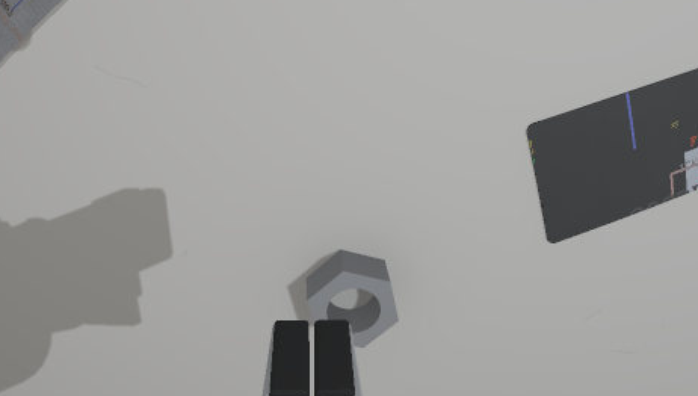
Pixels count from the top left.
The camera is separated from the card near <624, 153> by 0.240 m.
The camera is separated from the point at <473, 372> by 0.280 m.
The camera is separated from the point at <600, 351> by 0.283 m.
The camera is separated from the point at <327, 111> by 0.225 m.
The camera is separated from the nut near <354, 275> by 0.233 m.
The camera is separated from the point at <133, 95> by 0.216 m.
